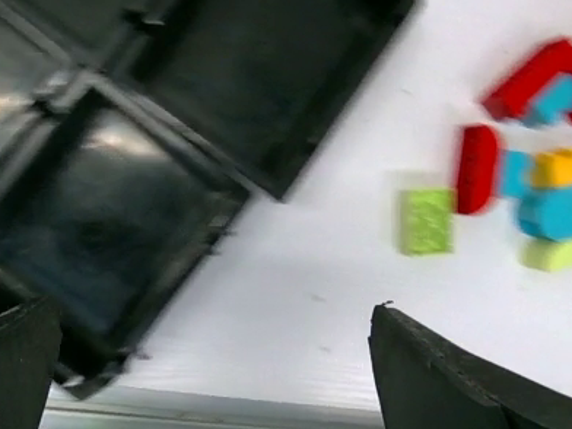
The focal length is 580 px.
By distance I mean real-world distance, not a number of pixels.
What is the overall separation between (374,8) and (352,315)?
218 mm

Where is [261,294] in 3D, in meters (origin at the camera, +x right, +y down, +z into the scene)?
(-0.018, 0.058, 0.415)

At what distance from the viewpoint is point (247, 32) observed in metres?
0.398

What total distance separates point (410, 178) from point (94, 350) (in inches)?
10.17

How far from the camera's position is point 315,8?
40.6 centimetres

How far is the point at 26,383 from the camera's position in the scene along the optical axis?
122 millimetres

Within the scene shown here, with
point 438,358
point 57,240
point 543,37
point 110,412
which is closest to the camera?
point 438,358

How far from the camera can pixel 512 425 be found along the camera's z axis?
0.246 feet

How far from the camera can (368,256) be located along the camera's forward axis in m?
0.429

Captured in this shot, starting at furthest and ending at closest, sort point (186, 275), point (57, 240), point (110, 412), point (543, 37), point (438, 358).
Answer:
1. point (543, 37)
2. point (110, 412)
3. point (57, 240)
4. point (186, 275)
5. point (438, 358)

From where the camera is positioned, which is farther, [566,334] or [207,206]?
[566,334]

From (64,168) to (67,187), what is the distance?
0.013m

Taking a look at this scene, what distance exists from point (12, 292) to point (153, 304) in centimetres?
12.2

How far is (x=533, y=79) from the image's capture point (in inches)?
16.15

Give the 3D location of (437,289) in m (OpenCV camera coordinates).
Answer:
(0.113, 0.057, 0.443)

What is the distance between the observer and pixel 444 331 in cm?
44.7

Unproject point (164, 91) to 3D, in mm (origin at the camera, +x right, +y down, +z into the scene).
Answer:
(-83, -83, 387)

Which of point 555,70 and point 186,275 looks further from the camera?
point 555,70

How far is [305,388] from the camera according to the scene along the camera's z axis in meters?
0.428

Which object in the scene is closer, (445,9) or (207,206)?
(207,206)

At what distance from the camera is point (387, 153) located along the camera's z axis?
16.75 inches

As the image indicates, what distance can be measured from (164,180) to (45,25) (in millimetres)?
130

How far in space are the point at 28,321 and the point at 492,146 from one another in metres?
0.354
